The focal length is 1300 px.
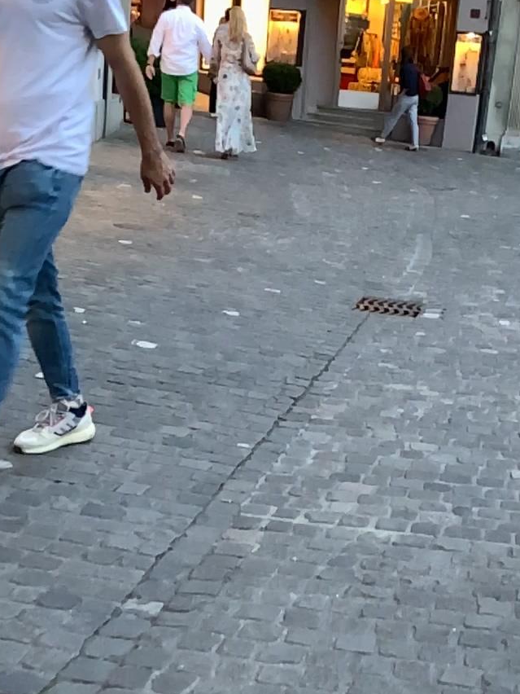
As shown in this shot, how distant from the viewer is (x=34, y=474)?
12.4 ft

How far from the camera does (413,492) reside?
3.90 metres

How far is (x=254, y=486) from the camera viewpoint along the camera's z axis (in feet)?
12.7

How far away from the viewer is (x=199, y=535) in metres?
3.46

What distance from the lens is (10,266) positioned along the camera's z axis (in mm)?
3556

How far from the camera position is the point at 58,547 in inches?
129

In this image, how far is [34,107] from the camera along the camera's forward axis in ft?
11.6

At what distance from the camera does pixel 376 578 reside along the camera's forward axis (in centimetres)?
323

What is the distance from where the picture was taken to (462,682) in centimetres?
268
